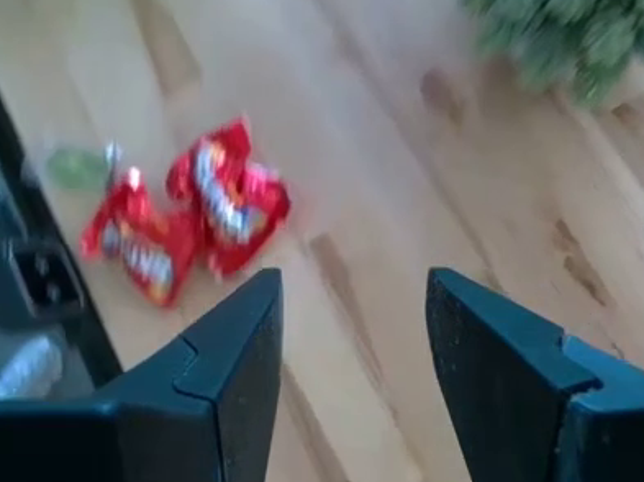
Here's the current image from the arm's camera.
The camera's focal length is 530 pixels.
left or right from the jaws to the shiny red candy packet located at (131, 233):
Left.
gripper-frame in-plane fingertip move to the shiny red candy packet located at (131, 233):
Left: 0.118 m; down: 0.073 m.
